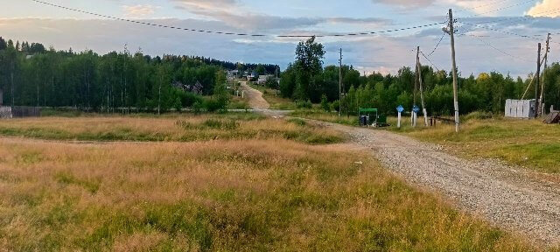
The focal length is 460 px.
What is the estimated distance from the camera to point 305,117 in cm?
4962

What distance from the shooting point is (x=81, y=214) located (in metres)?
8.73

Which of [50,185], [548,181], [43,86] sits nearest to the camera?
[50,185]

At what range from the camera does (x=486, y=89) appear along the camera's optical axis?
2534 inches

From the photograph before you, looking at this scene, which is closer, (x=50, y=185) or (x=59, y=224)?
(x=59, y=224)

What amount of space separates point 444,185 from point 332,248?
6.76m

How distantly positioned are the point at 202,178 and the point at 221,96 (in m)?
46.9

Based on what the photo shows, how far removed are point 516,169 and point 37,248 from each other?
599 inches

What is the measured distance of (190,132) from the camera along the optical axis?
91.1 feet

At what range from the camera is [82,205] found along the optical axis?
362 inches

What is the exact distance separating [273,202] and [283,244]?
2326mm

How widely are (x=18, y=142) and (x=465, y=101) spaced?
5361cm

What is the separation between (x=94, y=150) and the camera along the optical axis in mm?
18484

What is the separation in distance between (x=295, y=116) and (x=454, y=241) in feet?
145

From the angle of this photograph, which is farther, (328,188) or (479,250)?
(328,188)

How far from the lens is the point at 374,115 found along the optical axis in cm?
3922

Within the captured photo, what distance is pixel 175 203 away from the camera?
903 cm

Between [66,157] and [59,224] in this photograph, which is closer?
[59,224]

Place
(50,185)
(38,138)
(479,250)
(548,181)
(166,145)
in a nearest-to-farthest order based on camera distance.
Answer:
(479,250), (50,185), (548,181), (166,145), (38,138)

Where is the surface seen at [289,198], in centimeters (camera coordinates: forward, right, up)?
(1055, 21, -165)

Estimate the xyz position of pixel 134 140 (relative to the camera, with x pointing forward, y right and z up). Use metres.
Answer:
(26.83, -8.44, -0.84)

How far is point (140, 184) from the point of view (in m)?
11.2

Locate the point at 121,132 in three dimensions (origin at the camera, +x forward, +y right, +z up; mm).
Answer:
(28578, -9799, -405)
